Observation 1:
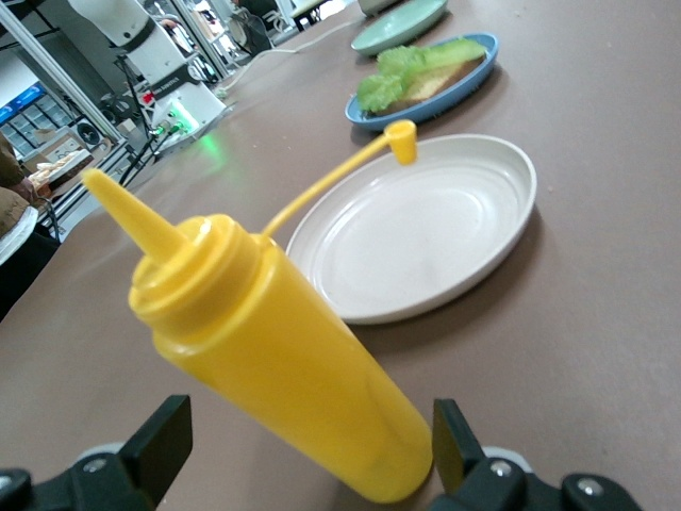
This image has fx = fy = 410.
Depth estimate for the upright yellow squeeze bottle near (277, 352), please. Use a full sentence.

The scene depth at the upright yellow squeeze bottle near (277, 352) is 0.114 m.

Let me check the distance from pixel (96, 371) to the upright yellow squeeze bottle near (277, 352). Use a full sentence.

The distance separating pixel (96, 371) and the upright yellow squeeze bottle near (277, 352) is roughly 0.379 m.

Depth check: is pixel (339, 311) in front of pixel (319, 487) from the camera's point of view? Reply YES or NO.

NO.

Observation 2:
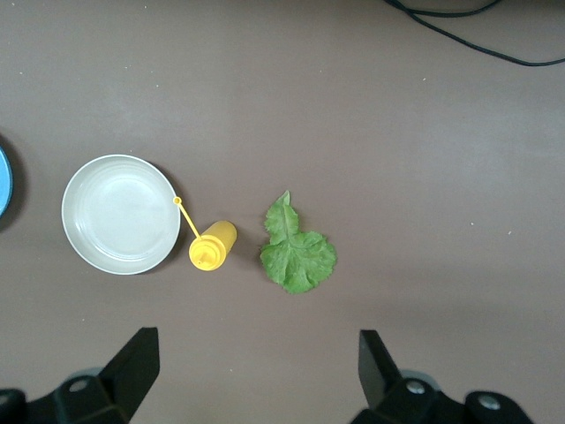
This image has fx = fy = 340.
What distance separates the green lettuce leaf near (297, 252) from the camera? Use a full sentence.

From where the picture was taken, the green lettuce leaf near (297, 252) is about 0.560 m away.

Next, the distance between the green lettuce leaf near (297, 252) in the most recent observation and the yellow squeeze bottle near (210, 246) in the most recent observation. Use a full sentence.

The distance separating the green lettuce leaf near (297, 252) in the most recent observation and the yellow squeeze bottle near (210, 246) in the most recent observation is roughly 0.179 m.

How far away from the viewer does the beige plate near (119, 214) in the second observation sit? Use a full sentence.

The distance between the camera and the beige plate near (119, 214) in the second observation comes out to 0.568 m.

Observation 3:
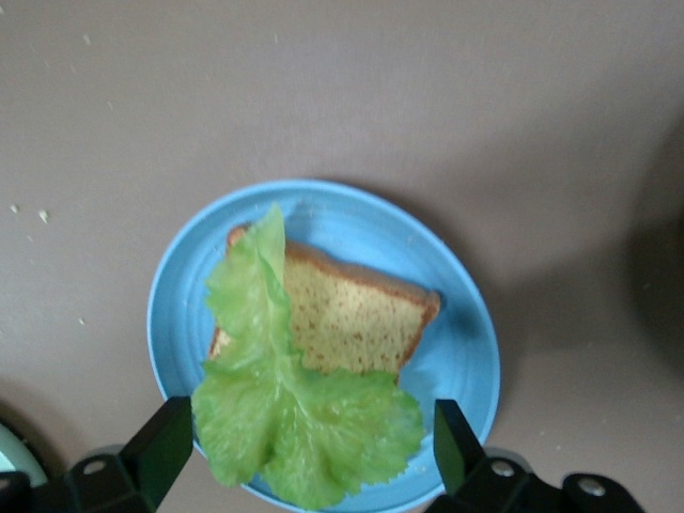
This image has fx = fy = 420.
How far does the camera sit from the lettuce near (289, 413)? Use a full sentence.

Along the camera's viewing axis, the lettuce near (289, 413) is 0.208 m out.

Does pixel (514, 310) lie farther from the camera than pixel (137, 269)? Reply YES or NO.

NO.

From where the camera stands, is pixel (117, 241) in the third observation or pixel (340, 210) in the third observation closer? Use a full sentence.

Comparing pixel (117, 241) in the third observation and pixel (340, 210) in the third observation, the smaller distance from the camera belongs to pixel (340, 210) in the third observation.

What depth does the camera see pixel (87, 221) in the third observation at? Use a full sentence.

The estimated depth of pixel (87, 221) in the third observation from the camera is 0.263 m.

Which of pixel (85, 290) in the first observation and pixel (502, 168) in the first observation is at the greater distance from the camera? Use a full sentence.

Ranking pixel (85, 290) in the first observation and pixel (502, 168) in the first observation by depth, the farther comes out as pixel (85, 290) in the first observation.

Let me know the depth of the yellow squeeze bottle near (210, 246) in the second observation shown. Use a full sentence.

The z-distance from the camera to the yellow squeeze bottle near (210, 246) in the second observation shown is 0.423 m.

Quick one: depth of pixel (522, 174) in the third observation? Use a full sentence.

From where the picture was taken, pixel (522, 174) in the third observation is about 0.191 m away.

